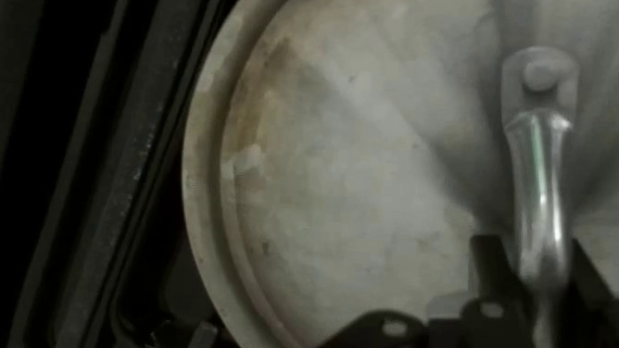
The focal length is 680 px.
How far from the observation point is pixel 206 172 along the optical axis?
7.85 inches

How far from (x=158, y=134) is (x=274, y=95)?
8.2 centimetres

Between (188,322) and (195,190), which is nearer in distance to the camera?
(195,190)

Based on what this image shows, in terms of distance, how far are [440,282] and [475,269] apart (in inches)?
1.54

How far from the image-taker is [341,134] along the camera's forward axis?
0.191m

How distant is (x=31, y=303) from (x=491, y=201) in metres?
0.227

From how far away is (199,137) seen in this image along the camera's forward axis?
196mm

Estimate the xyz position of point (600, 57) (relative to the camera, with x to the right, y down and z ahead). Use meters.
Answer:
(0.075, -0.030, 0.170)

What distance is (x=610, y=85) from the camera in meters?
0.170

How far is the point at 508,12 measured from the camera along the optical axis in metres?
0.173

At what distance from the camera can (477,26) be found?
17.6 centimetres

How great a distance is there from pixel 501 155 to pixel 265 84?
6.9cm

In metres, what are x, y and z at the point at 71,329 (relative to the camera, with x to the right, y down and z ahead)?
(-0.092, 0.061, 0.281)

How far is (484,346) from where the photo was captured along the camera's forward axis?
0.110m

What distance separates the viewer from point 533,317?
0.485ft

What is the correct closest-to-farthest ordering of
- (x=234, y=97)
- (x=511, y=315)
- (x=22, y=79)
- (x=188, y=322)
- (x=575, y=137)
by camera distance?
1. (x=511, y=315)
2. (x=575, y=137)
3. (x=234, y=97)
4. (x=22, y=79)
5. (x=188, y=322)

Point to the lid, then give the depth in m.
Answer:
[363,192], 0.191 m

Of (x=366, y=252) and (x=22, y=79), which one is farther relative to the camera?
(x=22, y=79)
